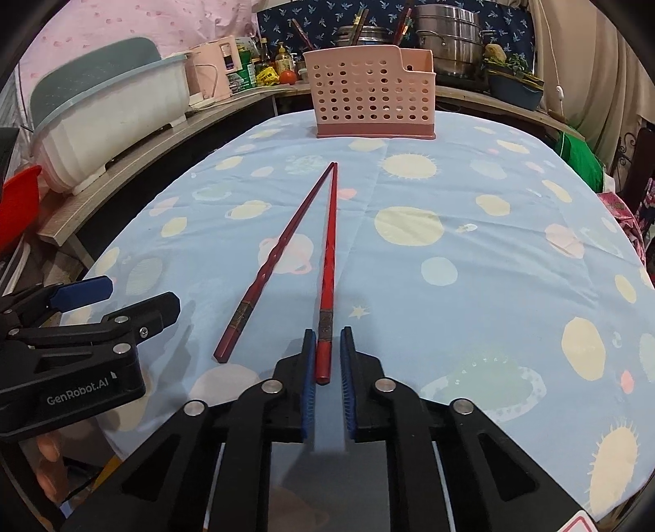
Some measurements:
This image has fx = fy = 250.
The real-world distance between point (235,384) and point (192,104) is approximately 31 in.
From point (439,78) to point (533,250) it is 35 in.
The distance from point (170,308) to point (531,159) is 18 in.
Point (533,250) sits 6 in from the camera.
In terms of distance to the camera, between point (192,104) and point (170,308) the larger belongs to point (192,104).
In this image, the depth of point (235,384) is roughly 5 in.
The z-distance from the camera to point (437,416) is 3 in.
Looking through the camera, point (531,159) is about 10 in away.
